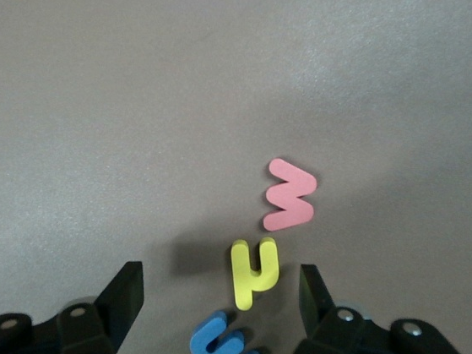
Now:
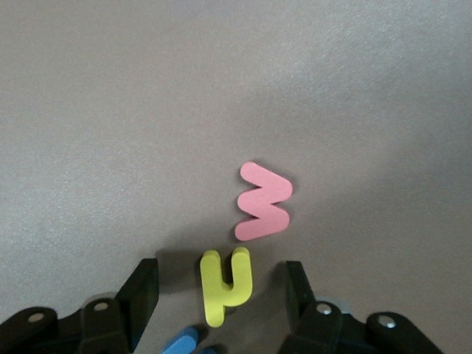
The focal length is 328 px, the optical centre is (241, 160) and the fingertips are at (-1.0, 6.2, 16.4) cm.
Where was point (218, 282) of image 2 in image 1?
[247, 269]
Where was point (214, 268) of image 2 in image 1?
[243, 256]
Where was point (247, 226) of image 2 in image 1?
[275, 217]
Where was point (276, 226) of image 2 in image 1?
[301, 218]
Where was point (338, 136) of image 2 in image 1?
[358, 136]
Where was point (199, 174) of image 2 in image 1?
[230, 169]
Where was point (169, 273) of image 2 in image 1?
[196, 262]
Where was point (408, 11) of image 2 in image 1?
[423, 22]
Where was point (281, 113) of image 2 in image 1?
[306, 114]
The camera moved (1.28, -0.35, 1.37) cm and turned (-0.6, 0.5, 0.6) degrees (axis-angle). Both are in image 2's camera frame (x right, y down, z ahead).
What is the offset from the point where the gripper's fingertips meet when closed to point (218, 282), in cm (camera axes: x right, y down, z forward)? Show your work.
In image 1: (247, 269)
Lens distortion: small
Without the rotation = (247, 269) rotated by (0.6, -0.5, -0.6) degrees = (245, 265)
Disparity in x = 245 − 218 = 27 px
Pixels from centre = 245 − 241 = 4 px
Depth = (focal length × move right − pixels from centre × move ahead) ÷ disparity = (328 × 1.28 − 4 × 1.37) ÷ 27 = (419.84 − 5.48) ÷ 27 = 414.36 ÷ 27 = 15.3 cm
Right of the camera = (x − centre x) × depth ÷ focal length = (218 − 241) × 15.3 ÷ 328 = -1.1 cm
Down from the camera = (y − centre y) × depth ÷ focal length = (282 − 160) × 15.3 ÷ 328 = 5.7 cm
From the fingertips = (right, down, depth) − fingertips = (-1.1, 5.7, 15.3) − (-1.0, 6.2, 16.4) = (-0.1, -0.5, -1.1) cm
If I closed now, would that point be between the fingertips? yes
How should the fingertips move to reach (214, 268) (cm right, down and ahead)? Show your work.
In image 1: (243, 256)
Lens distortion: small
Without the rotation = (243, 256) rotated by (0.6, -0.5, -0.6) degrees = (241, 252)
Disparity in x = 241 − 214 = 27 px
Pixels from centre = 241 − 241 = 0 px
Depth = (focal length × move right − pixels from centre × move ahead) ÷ disparity = (328 × 1.28 − 0 × 1.37) ÷ 27 = (419.84 − 0) ÷ 27 = 419.84 ÷ 27 = 15.5 cm
Right of the camera = (x − centre x) × depth ÷ focal length = (214 − 241) × 15.5 ÷ 328 = -1.3 cm
Down from the camera = (y − centre y) × depth ÷ focal length = (268 − 160) × 15.5 ÷ 328 = 5.1 cm
From the fingertips = (right, down, depth) − fingertips = (-1.3, 5.1, 15.5) − (-1.0, 6.2, 16.4) = (-0.3, -1.1, -0.9) cm
If I closed now, would that point be between the fingertips? maybe
